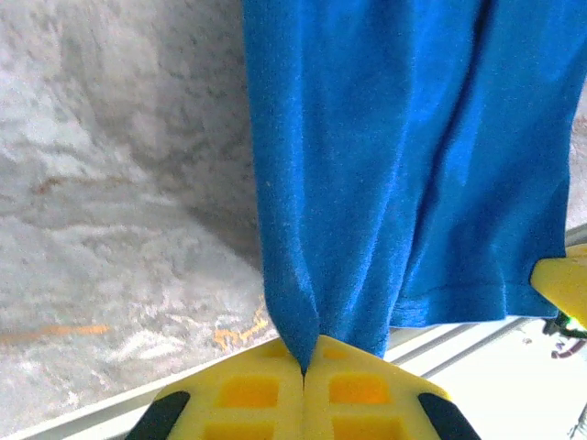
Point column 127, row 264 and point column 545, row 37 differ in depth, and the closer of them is point column 127, row 264.
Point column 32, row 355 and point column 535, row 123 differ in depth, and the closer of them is point column 32, row 355.
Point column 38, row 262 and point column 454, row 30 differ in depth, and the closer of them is point column 38, row 262.
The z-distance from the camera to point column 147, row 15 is 8cm.
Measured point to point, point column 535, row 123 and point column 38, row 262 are 21cm apart.
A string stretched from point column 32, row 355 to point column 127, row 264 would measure 3cm.
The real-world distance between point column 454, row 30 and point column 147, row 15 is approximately 10cm.
